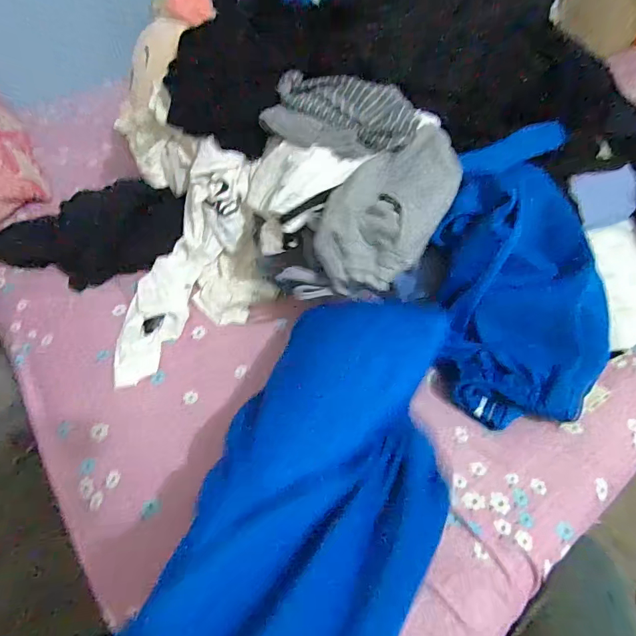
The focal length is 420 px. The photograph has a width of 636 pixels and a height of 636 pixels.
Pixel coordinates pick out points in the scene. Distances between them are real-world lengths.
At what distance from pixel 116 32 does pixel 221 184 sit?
0.871m

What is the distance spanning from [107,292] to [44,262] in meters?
0.143

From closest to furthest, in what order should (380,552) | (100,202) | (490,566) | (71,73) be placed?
(380,552) < (490,566) < (100,202) < (71,73)

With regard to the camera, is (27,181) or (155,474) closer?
(155,474)

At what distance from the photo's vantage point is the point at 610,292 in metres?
0.687

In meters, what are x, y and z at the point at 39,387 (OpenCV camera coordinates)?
(-0.395, 0.099, 0.600)

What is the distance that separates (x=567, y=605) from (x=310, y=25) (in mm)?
962

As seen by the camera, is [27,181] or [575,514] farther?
[27,181]

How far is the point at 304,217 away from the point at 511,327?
31.7 cm

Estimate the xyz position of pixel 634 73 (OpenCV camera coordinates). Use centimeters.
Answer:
(100.0, -77.2, 133.5)

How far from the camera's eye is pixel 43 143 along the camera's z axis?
991 mm

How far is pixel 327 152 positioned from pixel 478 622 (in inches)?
23.91

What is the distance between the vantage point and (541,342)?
559 mm

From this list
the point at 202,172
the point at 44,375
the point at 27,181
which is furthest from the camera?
the point at 27,181

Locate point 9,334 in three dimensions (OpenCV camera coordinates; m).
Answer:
(-0.492, 0.026, 0.673)

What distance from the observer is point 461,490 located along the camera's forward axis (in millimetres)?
510

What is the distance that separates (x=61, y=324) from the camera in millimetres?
670

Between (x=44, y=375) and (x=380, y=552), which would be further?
(x=44, y=375)

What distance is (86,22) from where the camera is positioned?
114.4 cm

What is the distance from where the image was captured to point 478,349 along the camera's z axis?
585 mm

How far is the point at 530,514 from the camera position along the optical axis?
49.5cm

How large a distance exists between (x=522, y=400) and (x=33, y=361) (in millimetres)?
702

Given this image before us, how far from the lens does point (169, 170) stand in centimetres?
73.1
